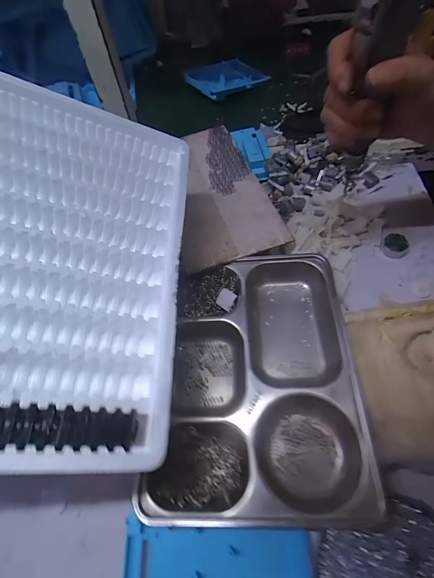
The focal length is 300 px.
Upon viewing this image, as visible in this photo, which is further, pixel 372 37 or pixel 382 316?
pixel 382 316

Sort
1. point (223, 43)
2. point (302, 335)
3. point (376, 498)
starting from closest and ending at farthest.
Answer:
1. point (376, 498)
2. point (302, 335)
3. point (223, 43)

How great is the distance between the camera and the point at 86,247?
26.8 cm

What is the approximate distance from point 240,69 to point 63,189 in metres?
0.644

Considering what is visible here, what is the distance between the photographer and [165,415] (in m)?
0.216

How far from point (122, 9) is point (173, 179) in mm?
575

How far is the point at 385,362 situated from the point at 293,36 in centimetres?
87.6

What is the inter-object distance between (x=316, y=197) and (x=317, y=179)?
41mm

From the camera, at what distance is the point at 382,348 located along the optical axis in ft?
1.101

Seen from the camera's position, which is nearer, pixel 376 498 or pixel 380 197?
pixel 376 498

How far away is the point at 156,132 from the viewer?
357 mm

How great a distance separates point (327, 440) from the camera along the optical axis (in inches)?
12.12

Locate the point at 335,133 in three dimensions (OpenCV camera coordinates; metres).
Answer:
(0.110, -0.145, 0.280)

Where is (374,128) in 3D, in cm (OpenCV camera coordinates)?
(14.0, -14.2, 26.7)

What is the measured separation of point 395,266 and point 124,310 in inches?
14.44

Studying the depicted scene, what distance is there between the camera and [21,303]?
0.737 ft

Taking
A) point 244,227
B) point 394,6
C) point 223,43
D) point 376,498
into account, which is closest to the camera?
point 394,6

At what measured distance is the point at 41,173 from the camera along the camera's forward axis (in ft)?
0.924

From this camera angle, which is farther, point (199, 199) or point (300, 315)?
point (199, 199)

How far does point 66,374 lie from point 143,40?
813 millimetres

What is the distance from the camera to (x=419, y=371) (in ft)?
1.073

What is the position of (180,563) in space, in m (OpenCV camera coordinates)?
(-0.033, 0.242, 0.265)

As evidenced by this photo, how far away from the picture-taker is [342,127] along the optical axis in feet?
0.893
